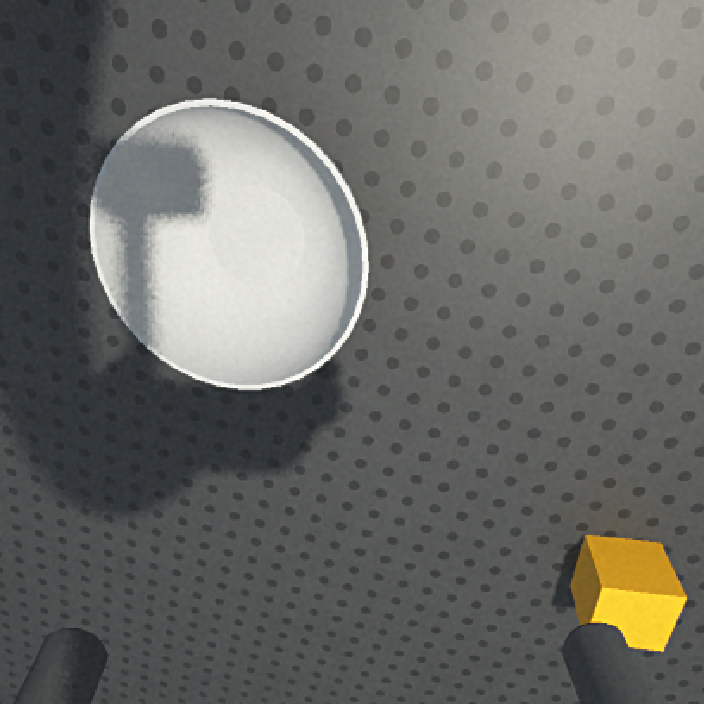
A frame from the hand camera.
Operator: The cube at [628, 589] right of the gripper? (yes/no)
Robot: yes
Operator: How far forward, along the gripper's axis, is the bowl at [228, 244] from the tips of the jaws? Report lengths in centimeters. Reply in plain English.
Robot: The forward offset of the bowl at [228, 244] from the gripper's fingertips along the gripper's axis is 32.3 cm.
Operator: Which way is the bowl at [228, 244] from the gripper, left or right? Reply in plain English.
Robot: The bowl at [228, 244] lies to the gripper's left.
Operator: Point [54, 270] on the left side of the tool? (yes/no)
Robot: yes
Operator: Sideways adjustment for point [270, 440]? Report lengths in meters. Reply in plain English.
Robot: The left/right gap between the gripper fingers and point [270, 440] measures 0.058 m left.
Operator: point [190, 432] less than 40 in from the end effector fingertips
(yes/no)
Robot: yes
